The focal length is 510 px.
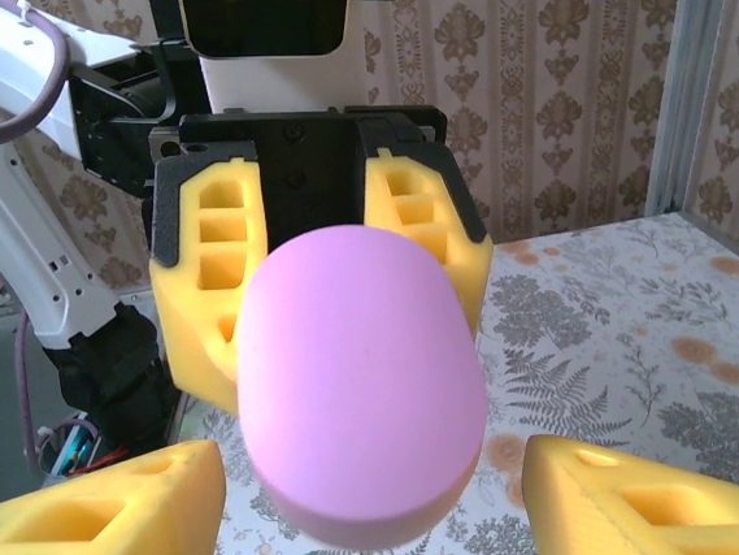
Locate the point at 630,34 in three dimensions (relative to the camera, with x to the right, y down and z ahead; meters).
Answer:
(0.360, -0.335, 0.688)

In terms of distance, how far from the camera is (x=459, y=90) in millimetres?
708

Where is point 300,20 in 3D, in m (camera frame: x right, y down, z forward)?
(-0.018, -0.066, 0.129)

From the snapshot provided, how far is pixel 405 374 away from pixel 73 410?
2.094 feet

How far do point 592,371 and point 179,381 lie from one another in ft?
1.641

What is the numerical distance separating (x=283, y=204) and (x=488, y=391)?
41.4cm

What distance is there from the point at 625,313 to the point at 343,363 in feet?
1.935

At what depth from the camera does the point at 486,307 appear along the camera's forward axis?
63.8 cm

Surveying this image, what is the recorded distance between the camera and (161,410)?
1.701 ft

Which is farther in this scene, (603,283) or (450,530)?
(603,283)

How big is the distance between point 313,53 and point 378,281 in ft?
0.257

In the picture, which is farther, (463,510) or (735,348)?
(735,348)

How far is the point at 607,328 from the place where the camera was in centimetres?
57.3

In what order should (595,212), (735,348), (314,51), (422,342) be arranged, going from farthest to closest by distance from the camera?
(595,212) > (735,348) > (314,51) > (422,342)

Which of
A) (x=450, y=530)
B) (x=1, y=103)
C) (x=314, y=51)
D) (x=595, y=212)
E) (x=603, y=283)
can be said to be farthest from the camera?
(x=595, y=212)

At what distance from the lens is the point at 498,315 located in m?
0.622

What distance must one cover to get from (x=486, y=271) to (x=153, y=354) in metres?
0.449

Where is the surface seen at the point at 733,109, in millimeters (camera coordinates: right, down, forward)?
(486, -224, 667)

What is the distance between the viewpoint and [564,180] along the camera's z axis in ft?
2.615

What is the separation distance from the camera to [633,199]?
0.828 metres

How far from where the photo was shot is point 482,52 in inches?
26.90

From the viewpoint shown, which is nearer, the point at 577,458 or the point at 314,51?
the point at 577,458

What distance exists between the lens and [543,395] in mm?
506
